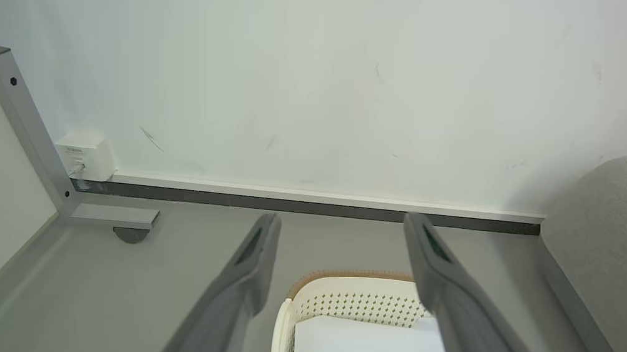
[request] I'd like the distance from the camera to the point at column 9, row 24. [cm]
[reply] Around 59.4 centimetres
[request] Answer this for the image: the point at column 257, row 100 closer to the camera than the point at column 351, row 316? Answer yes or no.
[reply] No
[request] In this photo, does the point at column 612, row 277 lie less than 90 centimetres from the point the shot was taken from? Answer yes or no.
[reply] Yes
